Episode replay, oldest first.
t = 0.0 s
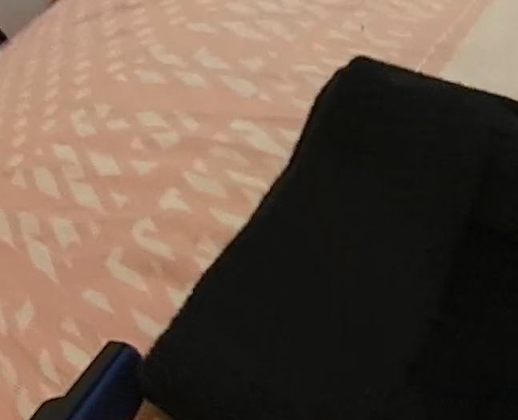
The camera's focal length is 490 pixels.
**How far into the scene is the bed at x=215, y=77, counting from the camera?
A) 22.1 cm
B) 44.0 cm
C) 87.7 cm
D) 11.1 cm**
A

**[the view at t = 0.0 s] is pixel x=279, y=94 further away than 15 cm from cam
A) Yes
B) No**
A

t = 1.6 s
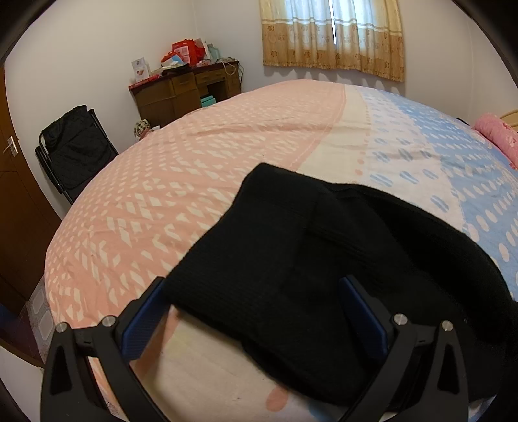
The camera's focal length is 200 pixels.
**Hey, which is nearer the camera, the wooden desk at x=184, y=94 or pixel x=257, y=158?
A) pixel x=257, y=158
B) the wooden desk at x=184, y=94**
A

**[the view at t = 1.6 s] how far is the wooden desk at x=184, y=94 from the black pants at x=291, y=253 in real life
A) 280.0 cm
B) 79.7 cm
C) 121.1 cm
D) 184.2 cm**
D

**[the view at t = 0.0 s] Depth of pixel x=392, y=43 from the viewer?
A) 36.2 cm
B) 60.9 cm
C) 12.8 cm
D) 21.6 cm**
D

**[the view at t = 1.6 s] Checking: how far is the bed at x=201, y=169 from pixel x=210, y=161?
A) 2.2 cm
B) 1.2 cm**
A

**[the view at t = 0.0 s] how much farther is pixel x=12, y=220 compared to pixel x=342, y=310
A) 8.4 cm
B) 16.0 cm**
A

